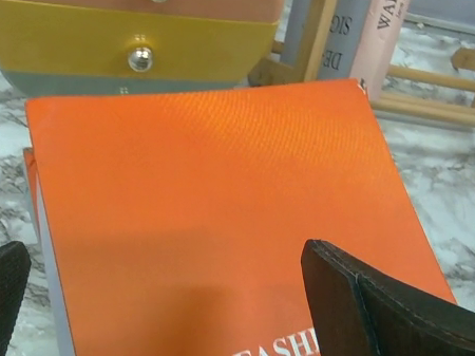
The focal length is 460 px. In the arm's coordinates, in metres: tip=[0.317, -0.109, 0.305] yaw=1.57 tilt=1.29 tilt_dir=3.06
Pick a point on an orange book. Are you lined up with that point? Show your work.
Orange book: pixel (190, 182)
Spot straight below the gripper: (148, 267)
Gap right in the image ~ 0.018 m
Gap up in the image ~ 0.038 m
Image right, in the arm's axes = (cos(yaw), sin(yaw)) = (cos(1.57), sin(1.57)) = (0.001, 1.000)
Image up, in the arm's axes = (-sin(yaw), cos(yaw)) = (-1.000, 0.001)
Move = gap right * image right + gap up * image up = 0.018 * (0.001, 1.000) + 0.038 * (-1.000, 0.001) = (-0.038, 0.018) m
Goal = tip + move = (0.317, -0.109) + (-0.038, 0.018) = (0.279, -0.091) m
Distance to move = sqrt((-0.038)**2 + 0.018**2) = 0.042 m
Lined up (within 0.02 m)? 0.042 >= 0.02, so no
